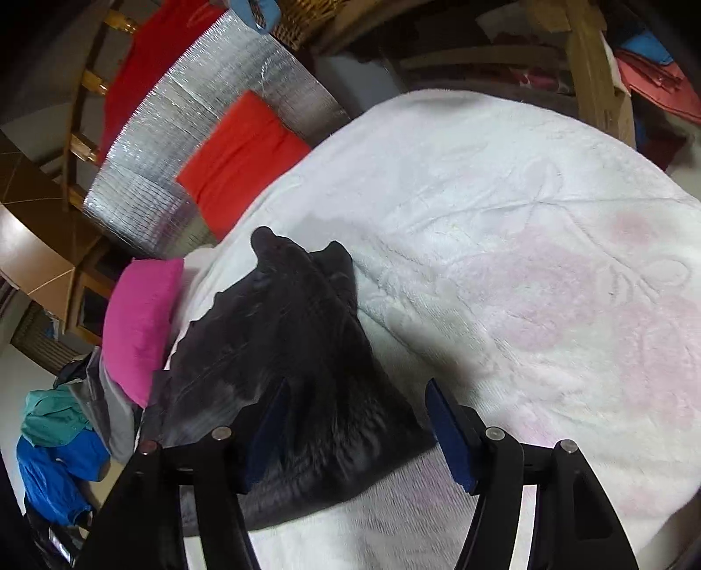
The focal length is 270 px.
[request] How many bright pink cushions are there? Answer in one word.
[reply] One
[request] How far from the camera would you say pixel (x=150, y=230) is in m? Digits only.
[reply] 0.854
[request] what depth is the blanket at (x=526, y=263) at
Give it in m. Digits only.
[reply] 0.151
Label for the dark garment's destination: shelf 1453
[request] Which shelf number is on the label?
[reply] Shelf 1453
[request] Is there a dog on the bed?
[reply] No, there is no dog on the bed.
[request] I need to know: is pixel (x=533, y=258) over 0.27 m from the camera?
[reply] no
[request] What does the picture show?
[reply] A dark garment lies on a bed with a pale, fuzzy cover, with a red cushion, a pink cushion and household clutter behind it, and black gripper fingers in the foreground.
